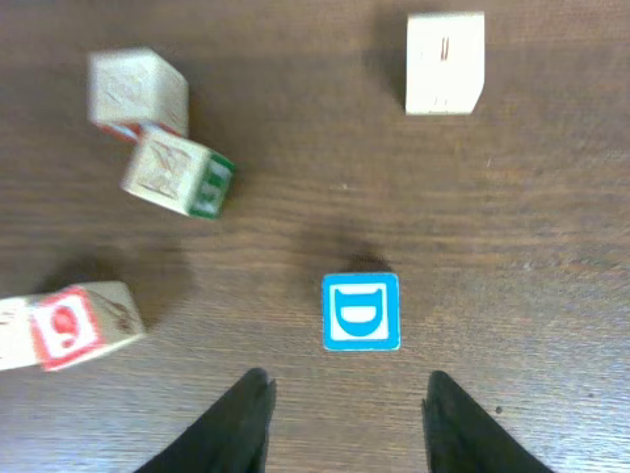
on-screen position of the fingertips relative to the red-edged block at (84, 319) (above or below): below
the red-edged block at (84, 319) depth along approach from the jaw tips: 7.9 cm
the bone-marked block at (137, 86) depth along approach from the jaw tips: 12.5 cm
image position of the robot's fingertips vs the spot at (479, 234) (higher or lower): lower
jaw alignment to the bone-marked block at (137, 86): left 9.3 cm, up 5.3 cm
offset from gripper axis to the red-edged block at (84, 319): left 11.3 cm, down 3.8 cm
